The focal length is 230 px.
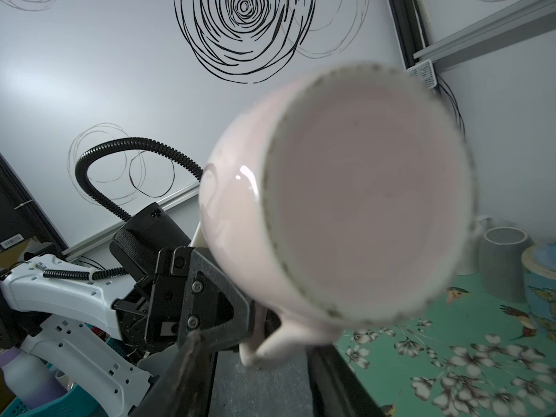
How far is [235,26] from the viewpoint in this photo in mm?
522

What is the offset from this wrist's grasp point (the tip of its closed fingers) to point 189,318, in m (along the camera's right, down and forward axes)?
(-0.051, 0.020, 0.059)

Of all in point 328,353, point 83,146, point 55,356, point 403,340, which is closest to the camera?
point 328,353

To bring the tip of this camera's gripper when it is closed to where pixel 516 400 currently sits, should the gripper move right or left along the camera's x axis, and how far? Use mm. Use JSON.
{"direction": "right", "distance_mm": 315}

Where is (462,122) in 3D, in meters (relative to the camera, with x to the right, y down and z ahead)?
(0.425, -0.188, 0.582)

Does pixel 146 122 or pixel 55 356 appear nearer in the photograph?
pixel 55 356

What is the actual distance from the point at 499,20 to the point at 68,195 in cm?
93.0

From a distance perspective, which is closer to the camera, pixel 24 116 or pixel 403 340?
pixel 403 340

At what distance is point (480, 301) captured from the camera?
0.461 m

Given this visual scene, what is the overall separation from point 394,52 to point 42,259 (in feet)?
2.571

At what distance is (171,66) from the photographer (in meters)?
0.525

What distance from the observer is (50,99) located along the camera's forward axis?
0.509m

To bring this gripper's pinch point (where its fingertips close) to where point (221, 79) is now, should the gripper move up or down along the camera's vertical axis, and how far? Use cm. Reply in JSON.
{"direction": "up", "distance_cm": 33.9}

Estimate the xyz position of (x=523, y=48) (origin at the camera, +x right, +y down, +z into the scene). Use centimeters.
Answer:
(39.4, -24.4, 41.4)

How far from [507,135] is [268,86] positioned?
0.498m

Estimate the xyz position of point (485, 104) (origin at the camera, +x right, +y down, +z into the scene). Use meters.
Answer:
(0.418, -0.200, 0.514)

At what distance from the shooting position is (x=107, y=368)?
0.350 meters

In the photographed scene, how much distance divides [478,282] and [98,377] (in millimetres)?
696

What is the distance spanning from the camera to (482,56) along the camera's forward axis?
48.0cm

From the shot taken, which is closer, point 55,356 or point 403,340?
point 55,356

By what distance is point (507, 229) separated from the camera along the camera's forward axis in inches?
17.43

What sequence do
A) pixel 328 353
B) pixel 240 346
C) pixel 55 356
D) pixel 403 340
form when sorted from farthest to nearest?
pixel 403 340
pixel 55 356
pixel 240 346
pixel 328 353

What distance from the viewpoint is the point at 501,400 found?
338mm

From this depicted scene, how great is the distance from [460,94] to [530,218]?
278 millimetres

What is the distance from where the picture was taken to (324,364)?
0.245 ft

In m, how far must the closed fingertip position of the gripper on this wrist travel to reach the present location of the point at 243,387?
0.508

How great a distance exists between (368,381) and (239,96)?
0.604 m
